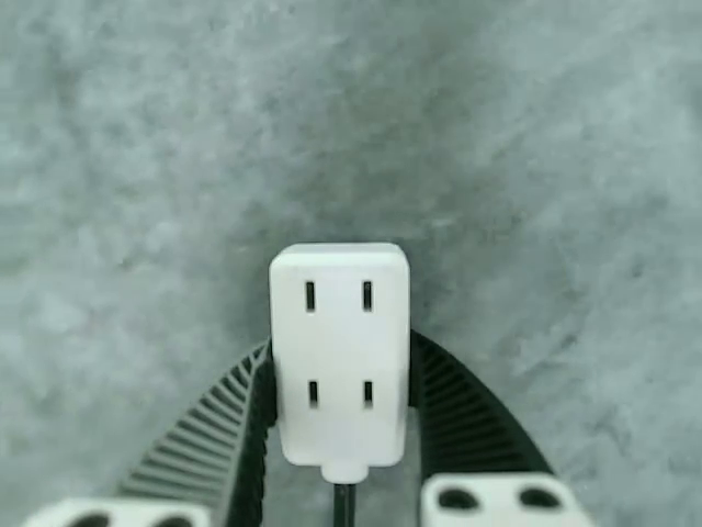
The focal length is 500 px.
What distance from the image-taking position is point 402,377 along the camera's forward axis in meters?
0.101

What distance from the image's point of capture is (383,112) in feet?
0.317

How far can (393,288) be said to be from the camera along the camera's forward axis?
0.313 ft

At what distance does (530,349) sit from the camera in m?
0.114

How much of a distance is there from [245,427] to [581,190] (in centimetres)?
8.2

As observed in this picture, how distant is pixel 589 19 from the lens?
0.318 ft

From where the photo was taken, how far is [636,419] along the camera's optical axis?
12.1 centimetres

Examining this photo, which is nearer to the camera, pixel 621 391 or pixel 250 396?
pixel 250 396

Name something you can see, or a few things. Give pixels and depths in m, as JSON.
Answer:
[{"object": "white outlet block", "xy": [339, 329], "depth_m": 0.098}]

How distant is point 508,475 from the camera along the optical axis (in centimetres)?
7.3

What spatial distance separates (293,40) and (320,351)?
0.059 m

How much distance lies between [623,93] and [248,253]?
83 millimetres

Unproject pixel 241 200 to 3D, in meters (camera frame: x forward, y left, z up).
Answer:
(0.101, 0.020, 0.012)

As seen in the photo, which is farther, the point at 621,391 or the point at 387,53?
the point at 621,391

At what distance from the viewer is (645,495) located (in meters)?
0.127

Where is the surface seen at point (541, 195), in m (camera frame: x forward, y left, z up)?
(0.104, -0.042, 0.013)
